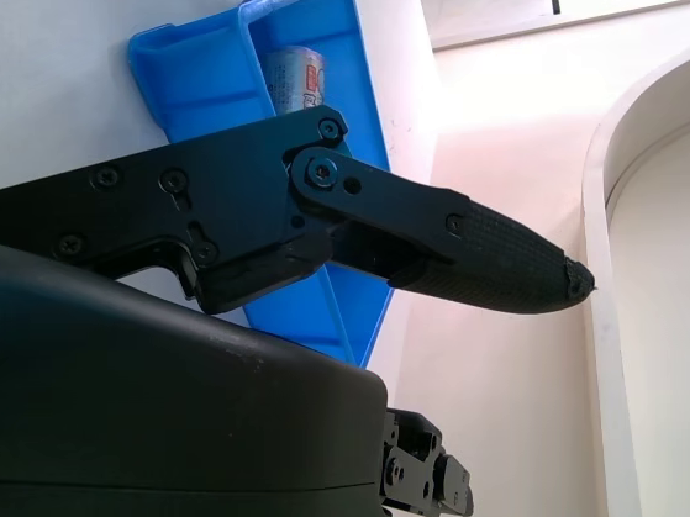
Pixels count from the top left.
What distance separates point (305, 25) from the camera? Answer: Approx. 327 mm
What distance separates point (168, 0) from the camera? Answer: Approx. 248 mm
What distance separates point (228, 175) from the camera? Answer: Approx. 78 mm
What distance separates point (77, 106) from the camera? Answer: Approx. 200 mm
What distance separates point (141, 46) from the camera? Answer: Approx. 224 mm
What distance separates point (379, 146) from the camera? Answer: Approx. 374 mm
